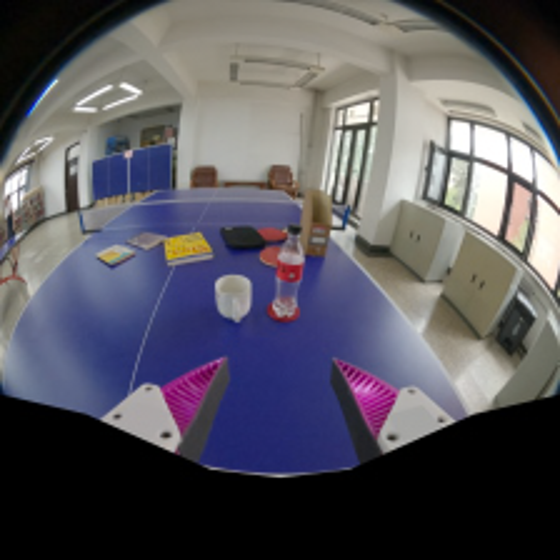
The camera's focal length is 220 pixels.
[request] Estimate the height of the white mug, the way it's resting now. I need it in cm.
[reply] 8.8 centimeters.
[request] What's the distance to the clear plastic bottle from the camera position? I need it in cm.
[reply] 48.8 centimeters.
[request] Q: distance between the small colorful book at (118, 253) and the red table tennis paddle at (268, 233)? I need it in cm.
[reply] 74.2 centimeters.
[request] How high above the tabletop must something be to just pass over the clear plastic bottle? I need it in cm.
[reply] 23.0 centimeters.
